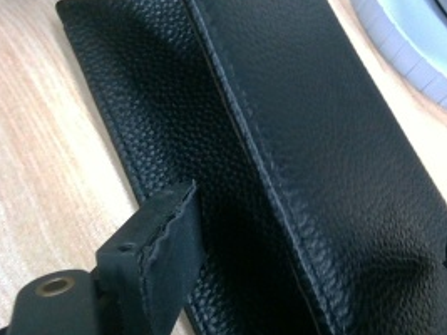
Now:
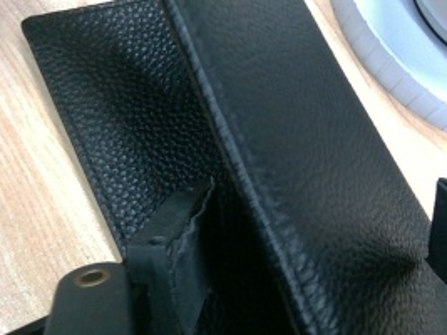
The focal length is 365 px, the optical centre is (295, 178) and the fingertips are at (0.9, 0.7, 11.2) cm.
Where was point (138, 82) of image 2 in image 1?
[164, 62]
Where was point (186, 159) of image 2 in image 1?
[211, 136]
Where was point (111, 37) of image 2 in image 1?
[138, 20]
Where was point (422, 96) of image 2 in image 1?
[437, 80]
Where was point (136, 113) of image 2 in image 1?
[163, 91]
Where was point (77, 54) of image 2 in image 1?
[107, 35]
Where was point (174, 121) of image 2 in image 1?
[199, 100]
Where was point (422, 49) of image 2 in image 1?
[438, 34]
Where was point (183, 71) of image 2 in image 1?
[202, 53]
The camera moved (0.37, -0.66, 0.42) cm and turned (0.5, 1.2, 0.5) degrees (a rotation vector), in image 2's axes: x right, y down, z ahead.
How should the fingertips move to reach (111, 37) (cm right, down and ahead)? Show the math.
Same point in image 1: (138, 20)
Lens distortion: small
Corrected for the turn = (138, 20) rotated by (-0.5, -1.2, -0.5) degrees = (128, 24)
Shift in x = 128 - 111 = 17 px
Pixels from centre = 128 - 295 = -167 px
Depth = (focal length * move right - pixels from centre * move ahead) / shift = (365 * 0.37 - (-167) * 0.42) / 17 = (135.05 - (-70.14)) / 17 = 205.19 / 17 = 12.1 cm
Right of the camera = (x - centre x) * depth / focal length = (111 - 295) * 12.1 / 365 = -6.1 cm
Down from the camera = (y - centre y) * depth / focal length = (37 - 178) * 12.1 / 365 = -4.7 cm
From the fingertips = (right, down, depth) - fingertips = (-6.1, -4.7, 12.1) - (0.9, 0.7, 11.2) = (-7.0, -5.4, 0.9) cm
Between the fingers? no
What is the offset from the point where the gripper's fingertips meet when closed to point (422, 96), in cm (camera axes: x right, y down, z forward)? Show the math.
Same point in image 1: (437, 80)
Lens distortion: small
Corrected for the turn = (437, 80) rotated by (-0.5, -1.2, -0.5) degrees = (427, 83)
Shift in y = 83 - 96 = -13 px
Pixels from centre = 83 - 178 = -95 px
Depth = (focal length * move down - pixels from centre * move ahead) / shift = (365 * (-0.66) - (-95) * 0.42) / (-13) = (-240.9 - (-39.9)) / (-13) = -201 / (-13) = 15.5 cm
Right of the camera = (x - centre x) * depth / focal length = (422 - 295) * 15.5 / 365 = 5.4 cm
Down from the camera = (y - centre y) * depth / focal length = (96 - 178) * 15.5 / 365 = -3.5 cm
From the fingertips = (right, down, depth) - fingertips = (5.4, -3.5, 15.5) - (0.9, 0.7, 11.2) = (4.5, -4.2, 4.3) cm
Between the fingers? no
